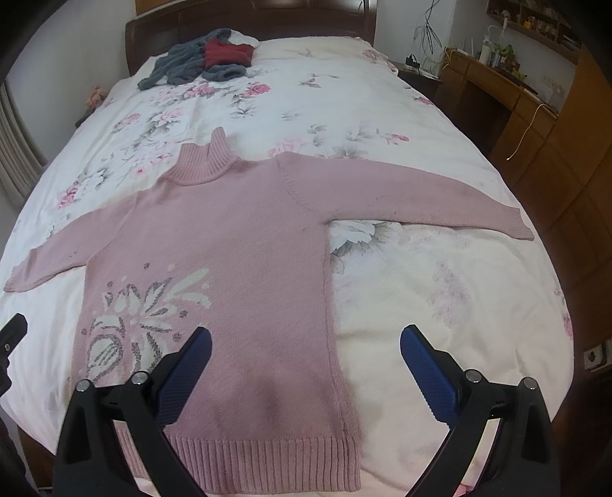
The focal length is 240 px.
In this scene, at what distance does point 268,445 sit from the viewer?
0.636ft

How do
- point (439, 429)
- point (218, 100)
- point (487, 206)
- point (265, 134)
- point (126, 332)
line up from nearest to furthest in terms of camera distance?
point (439, 429), point (126, 332), point (487, 206), point (265, 134), point (218, 100)

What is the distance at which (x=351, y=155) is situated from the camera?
43.0 cm

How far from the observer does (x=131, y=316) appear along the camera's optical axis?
26.4 cm

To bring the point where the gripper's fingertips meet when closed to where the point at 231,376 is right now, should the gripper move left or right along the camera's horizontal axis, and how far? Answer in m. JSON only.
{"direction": "left", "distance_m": 0.086}

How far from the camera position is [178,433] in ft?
0.621

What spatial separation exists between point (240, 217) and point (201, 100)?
0.614 m

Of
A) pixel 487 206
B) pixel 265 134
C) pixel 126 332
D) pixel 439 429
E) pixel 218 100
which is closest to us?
pixel 439 429

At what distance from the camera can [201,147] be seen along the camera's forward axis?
0.481 metres

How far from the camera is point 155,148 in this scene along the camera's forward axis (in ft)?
1.592

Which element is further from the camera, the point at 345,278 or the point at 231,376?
the point at 345,278

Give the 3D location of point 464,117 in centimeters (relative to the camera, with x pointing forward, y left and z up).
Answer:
(138.1, -134.4, 121.5)

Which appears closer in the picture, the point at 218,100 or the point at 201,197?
the point at 201,197

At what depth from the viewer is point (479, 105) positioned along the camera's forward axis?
48.83 inches

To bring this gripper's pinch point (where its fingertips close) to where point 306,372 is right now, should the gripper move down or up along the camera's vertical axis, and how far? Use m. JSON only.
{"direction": "down", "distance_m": 0.088}

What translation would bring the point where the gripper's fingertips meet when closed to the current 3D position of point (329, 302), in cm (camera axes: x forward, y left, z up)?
(15.0, -2.7, -1.4)

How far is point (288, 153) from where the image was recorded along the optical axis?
1.365 feet

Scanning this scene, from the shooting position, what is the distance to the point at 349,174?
1.285 feet

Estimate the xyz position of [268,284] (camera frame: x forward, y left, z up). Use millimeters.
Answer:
(293, 48, -30)

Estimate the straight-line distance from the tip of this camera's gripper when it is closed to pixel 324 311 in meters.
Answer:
0.146

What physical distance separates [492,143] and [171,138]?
8.233 ft

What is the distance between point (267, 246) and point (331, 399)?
0.701 ft

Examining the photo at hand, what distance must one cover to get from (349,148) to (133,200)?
1.558 ft

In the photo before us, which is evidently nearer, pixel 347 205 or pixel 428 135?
pixel 347 205

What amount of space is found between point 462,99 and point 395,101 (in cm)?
138.6

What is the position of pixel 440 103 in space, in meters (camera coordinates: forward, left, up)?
(1.348, -1.083, 1.263)

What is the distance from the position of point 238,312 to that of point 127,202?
0.377 meters
